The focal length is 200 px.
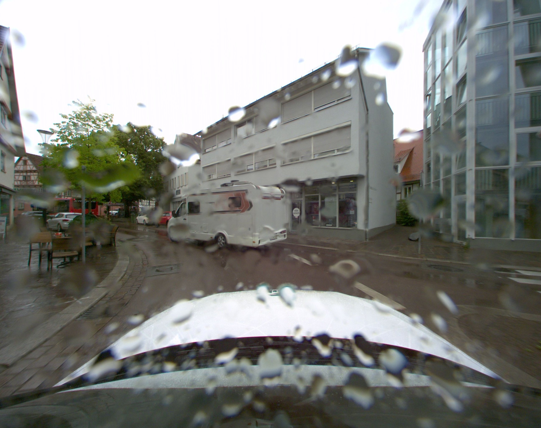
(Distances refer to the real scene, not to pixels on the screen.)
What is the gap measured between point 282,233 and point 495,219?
1206 cm

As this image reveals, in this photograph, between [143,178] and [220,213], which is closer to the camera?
[220,213]

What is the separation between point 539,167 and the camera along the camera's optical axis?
851 cm

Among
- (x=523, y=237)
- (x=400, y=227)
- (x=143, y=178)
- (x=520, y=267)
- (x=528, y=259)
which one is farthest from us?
(x=143, y=178)

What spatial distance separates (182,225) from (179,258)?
66.7 inches

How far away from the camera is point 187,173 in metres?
23.3

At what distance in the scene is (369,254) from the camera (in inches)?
301

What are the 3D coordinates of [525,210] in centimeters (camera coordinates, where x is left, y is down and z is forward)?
(-1151, -10, 927)

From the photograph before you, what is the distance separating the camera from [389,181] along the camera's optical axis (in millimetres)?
15323

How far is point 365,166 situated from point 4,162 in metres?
23.3

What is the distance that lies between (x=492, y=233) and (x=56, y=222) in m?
27.1

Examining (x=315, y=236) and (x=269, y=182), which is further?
(x=269, y=182)

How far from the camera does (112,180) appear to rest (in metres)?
9.77

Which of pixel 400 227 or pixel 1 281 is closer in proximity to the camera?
pixel 1 281

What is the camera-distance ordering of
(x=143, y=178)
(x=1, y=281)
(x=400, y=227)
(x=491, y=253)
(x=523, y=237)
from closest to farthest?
(x=1, y=281) → (x=491, y=253) → (x=523, y=237) → (x=400, y=227) → (x=143, y=178)

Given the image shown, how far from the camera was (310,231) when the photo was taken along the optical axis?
1290 cm

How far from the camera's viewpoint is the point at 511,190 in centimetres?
828

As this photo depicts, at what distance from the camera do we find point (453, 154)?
9.98m

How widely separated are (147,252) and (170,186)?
23.2 meters

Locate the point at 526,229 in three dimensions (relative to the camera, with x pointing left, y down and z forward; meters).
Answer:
(-11.52, 0.76, 9.26)

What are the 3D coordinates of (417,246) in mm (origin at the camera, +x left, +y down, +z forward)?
(-6463, 1487, 9107)

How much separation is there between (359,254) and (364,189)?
174 inches

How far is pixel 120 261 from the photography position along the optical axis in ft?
21.0
